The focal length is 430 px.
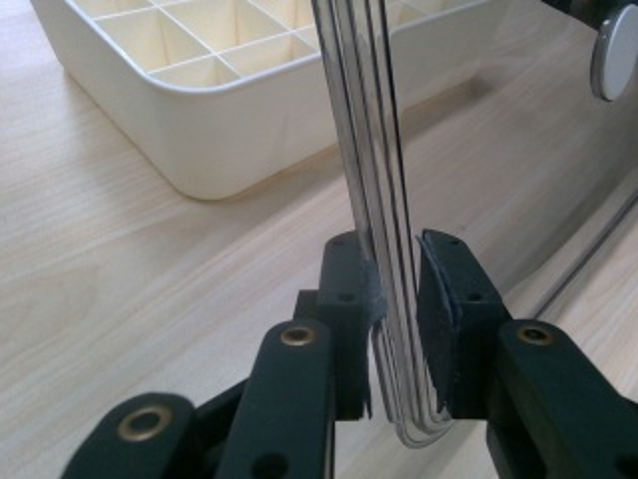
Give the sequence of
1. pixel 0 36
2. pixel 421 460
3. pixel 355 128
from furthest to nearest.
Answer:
pixel 0 36, pixel 421 460, pixel 355 128

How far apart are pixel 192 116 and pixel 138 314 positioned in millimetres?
93

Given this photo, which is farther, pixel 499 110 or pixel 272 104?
pixel 499 110

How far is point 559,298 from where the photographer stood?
235 millimetres

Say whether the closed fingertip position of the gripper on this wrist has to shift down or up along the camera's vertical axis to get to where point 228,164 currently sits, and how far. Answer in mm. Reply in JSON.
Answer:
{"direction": "up", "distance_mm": 46}

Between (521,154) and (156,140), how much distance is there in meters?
0.249

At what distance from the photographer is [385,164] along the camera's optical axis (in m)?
0.077

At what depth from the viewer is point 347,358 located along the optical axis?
78 millimetres

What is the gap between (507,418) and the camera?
69mm

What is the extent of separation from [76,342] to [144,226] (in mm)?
66

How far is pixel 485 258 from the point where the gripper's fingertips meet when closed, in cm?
15.6

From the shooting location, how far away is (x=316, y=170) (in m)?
0.275

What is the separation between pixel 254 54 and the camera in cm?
26.8

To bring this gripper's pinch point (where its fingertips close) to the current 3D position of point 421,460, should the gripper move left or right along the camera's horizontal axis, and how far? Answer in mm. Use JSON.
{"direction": "right", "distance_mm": 25}

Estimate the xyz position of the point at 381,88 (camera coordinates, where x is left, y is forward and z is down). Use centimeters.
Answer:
(-1.1, 7.3, -2.6)

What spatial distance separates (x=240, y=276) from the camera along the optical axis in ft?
0.731

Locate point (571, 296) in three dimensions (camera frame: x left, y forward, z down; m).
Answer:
(-0.144, 0.237, 0.033)

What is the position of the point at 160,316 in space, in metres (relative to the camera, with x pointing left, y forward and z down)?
(0.073, 0.206, 0.036)

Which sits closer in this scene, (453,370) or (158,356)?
(453,370)

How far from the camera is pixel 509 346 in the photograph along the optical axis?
0.221 feet

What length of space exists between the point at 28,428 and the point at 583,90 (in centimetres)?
46.2

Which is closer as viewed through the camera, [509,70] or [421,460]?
[421,460]

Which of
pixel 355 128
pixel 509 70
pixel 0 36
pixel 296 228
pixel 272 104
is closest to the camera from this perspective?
pixel 355 128

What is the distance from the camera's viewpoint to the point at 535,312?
0.747 feet

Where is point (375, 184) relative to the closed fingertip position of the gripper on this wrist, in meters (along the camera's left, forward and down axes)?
(0.008, -0.034, -0.018)

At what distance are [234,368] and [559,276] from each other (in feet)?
0.620

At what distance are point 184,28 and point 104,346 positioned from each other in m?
0.189
